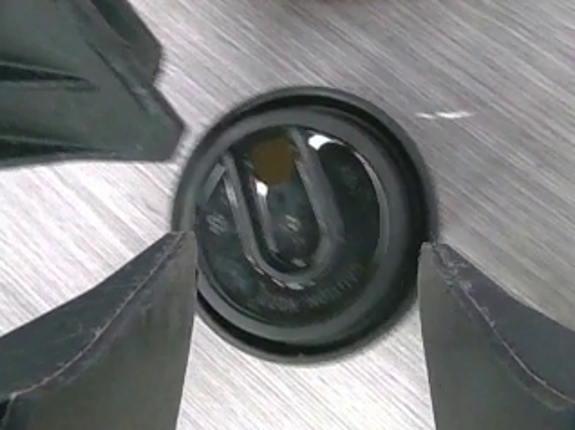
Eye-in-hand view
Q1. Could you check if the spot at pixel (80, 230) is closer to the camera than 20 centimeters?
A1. no

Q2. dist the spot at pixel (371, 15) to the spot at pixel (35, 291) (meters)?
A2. 0.222 meters

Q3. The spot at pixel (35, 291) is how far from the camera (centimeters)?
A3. 37.6 centimeters

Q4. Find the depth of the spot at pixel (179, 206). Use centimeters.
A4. 22.7 centimeters

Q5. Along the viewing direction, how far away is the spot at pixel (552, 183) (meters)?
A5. 0.309 meters

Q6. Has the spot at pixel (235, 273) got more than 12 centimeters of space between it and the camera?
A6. yes

